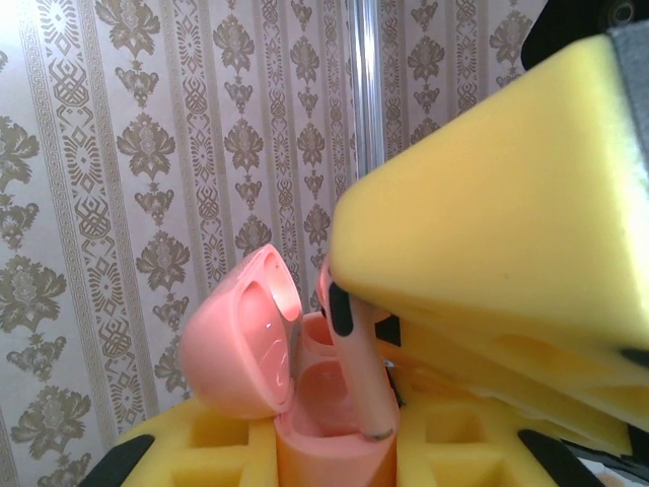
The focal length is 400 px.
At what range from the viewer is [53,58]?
1.234ft

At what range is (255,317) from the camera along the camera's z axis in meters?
0.070

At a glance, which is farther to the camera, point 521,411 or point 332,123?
point 332,123

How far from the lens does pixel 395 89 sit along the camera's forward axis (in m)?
0.718

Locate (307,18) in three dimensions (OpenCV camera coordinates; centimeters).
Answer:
(-3.3, -36.3, 63.2)

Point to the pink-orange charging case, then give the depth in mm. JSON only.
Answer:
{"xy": [325, 416], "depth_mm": 68}

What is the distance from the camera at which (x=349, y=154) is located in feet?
2.443

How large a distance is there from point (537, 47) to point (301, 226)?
1.790 feet

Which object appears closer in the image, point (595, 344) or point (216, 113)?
point (595, 344)

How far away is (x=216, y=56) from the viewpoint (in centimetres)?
51.2

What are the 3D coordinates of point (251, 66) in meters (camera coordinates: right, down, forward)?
(-0.107, -0.251, 0.556)

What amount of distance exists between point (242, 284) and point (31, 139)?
1.351 feet

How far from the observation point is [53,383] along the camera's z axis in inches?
15.59

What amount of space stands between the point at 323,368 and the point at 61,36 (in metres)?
0.458

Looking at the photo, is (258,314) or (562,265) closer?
(562,265)

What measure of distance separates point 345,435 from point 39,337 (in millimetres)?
433

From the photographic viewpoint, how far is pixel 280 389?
6.3 cm

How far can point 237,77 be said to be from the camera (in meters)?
0.539
